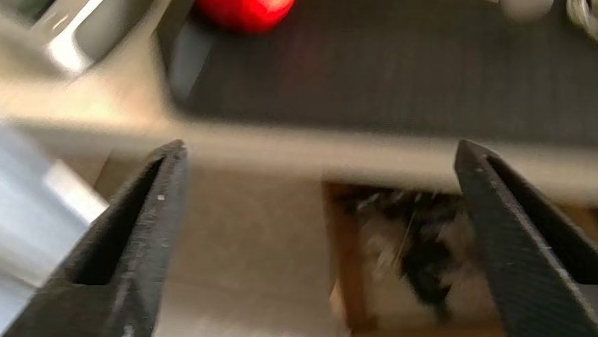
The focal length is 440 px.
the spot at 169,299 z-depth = 116.8 cm
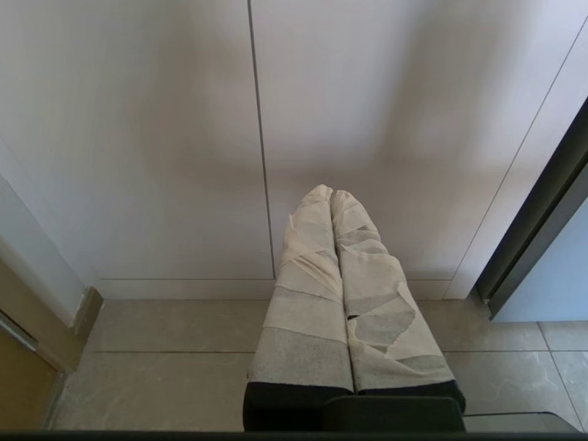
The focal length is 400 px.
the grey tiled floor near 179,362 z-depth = 101.6 cm
